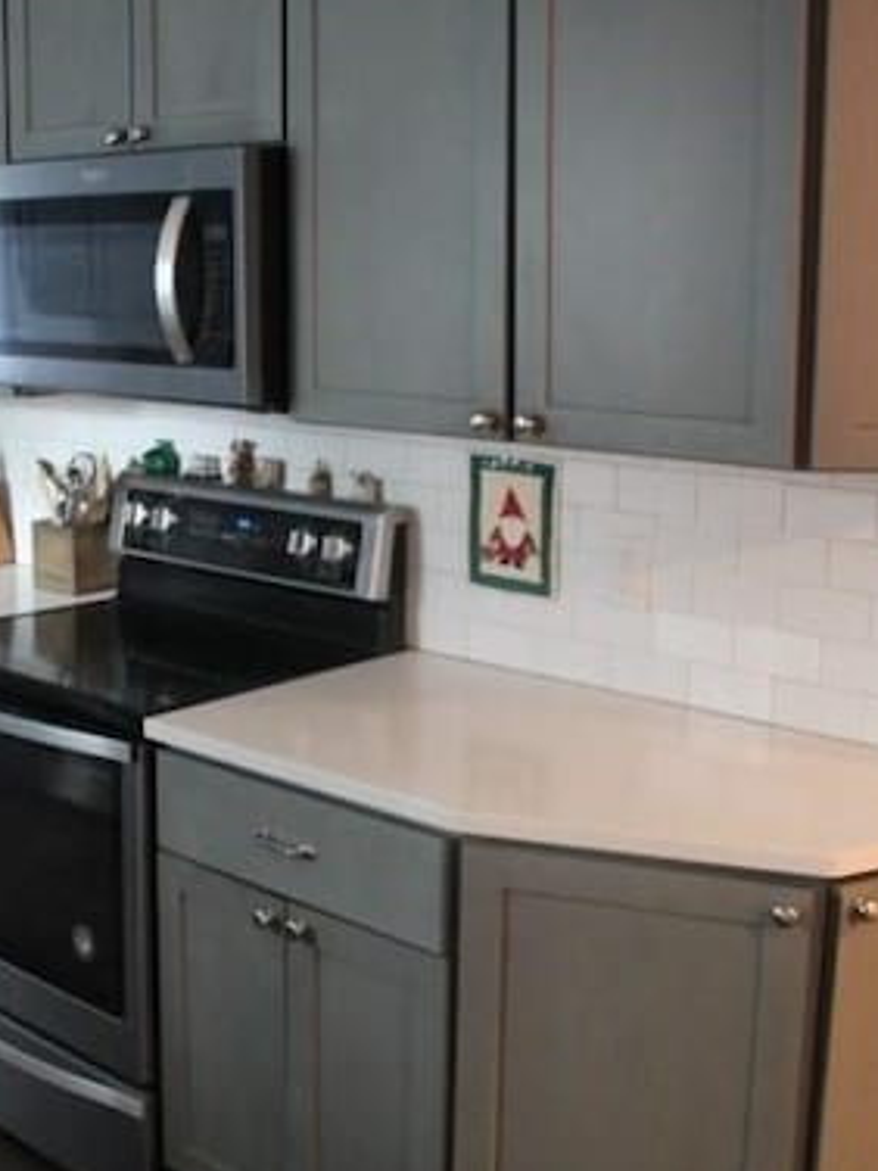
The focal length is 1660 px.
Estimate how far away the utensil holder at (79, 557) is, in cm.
350.2
